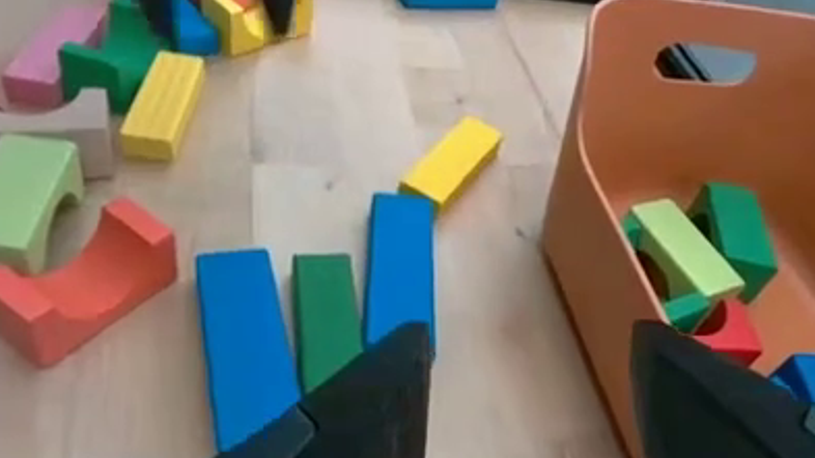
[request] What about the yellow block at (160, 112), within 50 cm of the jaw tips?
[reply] Yes
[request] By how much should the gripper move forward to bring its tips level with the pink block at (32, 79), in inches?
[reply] I'd say 8.8 in.
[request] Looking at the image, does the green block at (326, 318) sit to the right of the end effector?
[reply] No
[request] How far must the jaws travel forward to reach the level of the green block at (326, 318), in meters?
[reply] 0.140 m ahead.
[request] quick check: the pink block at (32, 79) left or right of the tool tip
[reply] Hmm, left.
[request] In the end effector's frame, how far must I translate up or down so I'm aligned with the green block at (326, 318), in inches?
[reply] Go 2.7 in down.
